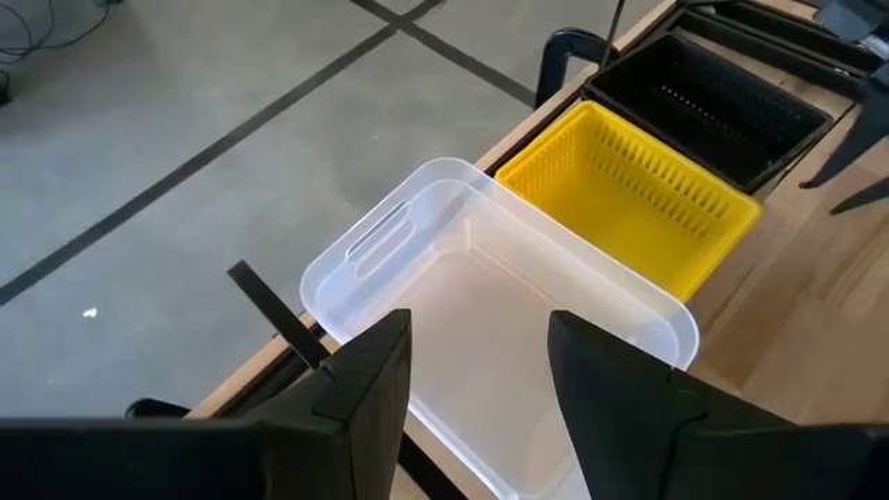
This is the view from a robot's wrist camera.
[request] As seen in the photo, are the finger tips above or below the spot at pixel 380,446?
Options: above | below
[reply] above
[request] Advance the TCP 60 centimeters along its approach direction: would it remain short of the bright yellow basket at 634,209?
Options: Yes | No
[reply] No
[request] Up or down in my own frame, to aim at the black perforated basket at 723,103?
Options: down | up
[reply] up
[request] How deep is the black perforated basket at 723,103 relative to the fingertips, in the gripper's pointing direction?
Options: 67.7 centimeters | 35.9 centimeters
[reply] 35.9 centimeters
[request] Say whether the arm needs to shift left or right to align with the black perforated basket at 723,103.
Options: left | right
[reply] right
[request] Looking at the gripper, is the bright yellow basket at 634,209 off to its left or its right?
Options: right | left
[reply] right
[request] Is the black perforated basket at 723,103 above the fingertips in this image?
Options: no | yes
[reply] yes
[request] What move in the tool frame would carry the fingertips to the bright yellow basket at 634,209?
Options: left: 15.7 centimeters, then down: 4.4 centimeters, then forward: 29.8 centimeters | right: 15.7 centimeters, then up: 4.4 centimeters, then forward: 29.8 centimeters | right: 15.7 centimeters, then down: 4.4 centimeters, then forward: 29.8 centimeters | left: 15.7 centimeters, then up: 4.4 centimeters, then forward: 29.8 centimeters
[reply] right: 15.7 centimeters, then down: 4.4 centimeters, then forward: 29.8 centimeters
